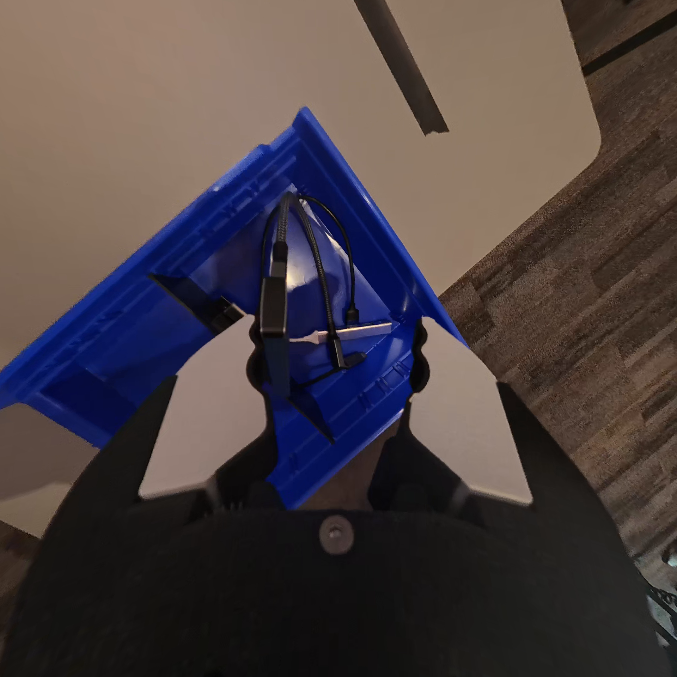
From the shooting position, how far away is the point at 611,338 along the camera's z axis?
144.7 cm

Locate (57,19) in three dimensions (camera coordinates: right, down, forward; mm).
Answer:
(-201, -228, 203)

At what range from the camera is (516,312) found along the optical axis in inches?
50.03

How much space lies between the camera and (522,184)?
31.9cm

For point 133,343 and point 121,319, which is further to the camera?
point 133,343

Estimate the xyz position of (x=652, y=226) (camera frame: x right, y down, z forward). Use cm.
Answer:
(145.1, -51.9, 131.2)

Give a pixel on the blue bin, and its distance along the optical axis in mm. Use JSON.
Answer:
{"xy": [384, 227], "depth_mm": 195}

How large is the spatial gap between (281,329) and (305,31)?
0.915 ft

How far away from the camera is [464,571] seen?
1.78 inches

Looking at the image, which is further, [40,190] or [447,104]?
[447,104]

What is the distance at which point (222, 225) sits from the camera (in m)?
0.222

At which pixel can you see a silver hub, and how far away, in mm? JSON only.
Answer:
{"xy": [363, 331], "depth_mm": 307}

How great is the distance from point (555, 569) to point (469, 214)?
338 millimetres

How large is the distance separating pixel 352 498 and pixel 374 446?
33.2 centimetres

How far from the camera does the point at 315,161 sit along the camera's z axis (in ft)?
0.649

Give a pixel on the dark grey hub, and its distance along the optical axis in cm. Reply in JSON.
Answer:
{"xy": [274, 318], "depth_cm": 12.1}

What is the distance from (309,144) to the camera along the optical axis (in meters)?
0.185

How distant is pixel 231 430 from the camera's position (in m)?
0.072

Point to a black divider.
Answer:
(197,293)

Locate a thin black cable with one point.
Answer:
[351, 263]

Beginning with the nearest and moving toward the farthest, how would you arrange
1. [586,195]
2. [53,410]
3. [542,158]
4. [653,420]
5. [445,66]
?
[53,410] → [445,66] → [542,158] → [586,195] → [653,420]

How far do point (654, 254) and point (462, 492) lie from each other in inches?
79.59
